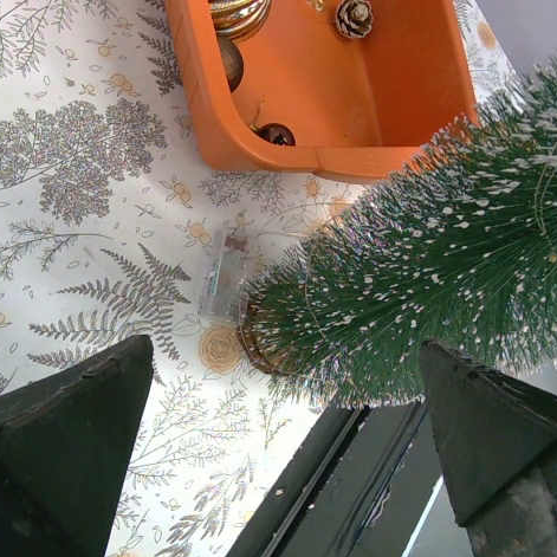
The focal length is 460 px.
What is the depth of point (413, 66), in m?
0.463
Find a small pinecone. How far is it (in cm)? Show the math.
Location: (354, 18)
Edges: (336, 19), (373, 19)
Span in pixels = 373 - 336 = 37 px
Physical span ≈ 3.8 cm
Depth = focal length · physical span / span in pixels = 460 · 3.8 / 37 = 47.2 cm
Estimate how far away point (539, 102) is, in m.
0.136
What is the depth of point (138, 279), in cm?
35.0
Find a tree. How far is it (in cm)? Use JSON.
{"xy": [512, 247], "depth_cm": 15.0}
